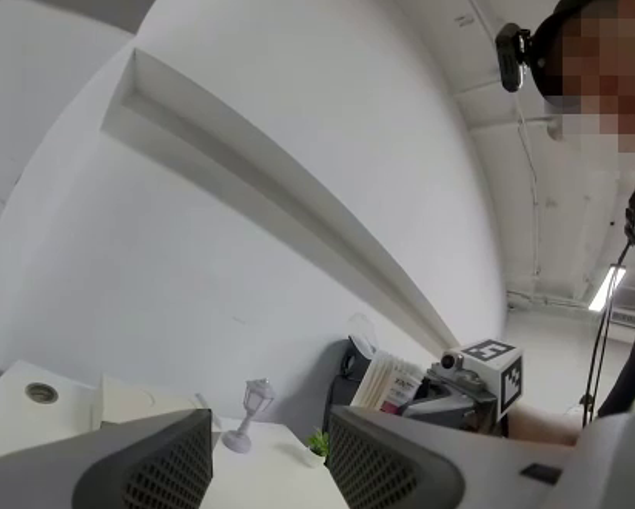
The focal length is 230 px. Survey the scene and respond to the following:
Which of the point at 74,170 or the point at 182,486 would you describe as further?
the point at 74,170

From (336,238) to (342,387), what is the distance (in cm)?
56.1

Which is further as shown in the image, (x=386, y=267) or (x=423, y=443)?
(x=386, y=267)

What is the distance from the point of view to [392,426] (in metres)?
0.081

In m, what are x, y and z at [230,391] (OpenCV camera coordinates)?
(-0.272, 0.442, 0.632)

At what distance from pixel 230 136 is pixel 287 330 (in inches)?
25.15

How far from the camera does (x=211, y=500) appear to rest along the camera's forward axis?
23.0cm

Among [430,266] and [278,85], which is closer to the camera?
[278,85]

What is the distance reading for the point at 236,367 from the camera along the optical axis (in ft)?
2.131

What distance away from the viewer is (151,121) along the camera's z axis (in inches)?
19.28

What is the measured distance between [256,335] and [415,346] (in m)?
1.196

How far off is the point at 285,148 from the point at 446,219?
106.9 centimetres

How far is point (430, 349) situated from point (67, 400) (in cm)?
202.0

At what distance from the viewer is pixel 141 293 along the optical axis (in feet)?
1.556

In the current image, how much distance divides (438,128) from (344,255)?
1.006 m

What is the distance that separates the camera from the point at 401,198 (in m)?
0.945

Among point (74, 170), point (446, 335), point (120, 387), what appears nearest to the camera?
point (120, 387)

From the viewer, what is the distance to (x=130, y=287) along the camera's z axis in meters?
0.458

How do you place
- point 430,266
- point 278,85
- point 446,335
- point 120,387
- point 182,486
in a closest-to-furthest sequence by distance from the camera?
1. point 182,486
2. point 120,387
3. point 278,85
4. point 430,266
5. point 446,335

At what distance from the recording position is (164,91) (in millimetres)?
458

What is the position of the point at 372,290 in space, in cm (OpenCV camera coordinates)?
(25.9, 16.5, 108.9)

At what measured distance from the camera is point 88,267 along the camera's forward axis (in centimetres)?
39.1

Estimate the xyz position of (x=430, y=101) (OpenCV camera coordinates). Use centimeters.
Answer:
(67.4, -89.0, 123.5)
